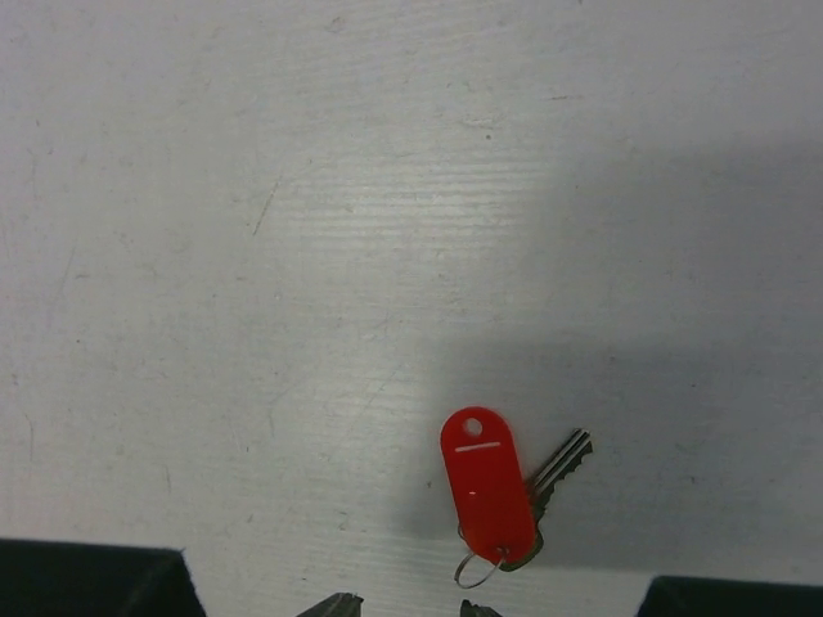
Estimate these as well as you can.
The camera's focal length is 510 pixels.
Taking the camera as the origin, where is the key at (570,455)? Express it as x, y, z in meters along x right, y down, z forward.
(0.045, 0.042, 0.141)
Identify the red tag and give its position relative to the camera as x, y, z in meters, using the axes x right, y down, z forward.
(0.023, 0.052, 0.140)
